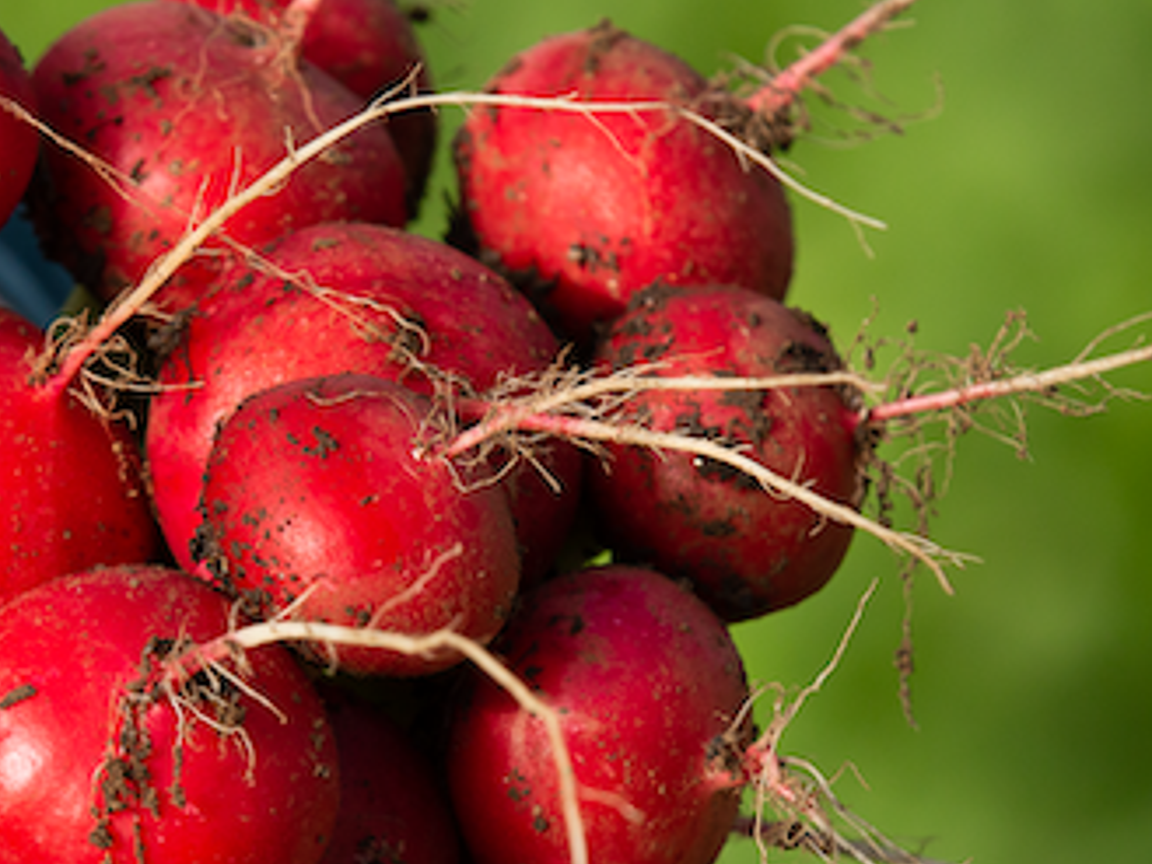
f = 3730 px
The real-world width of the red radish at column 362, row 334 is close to 31mm.
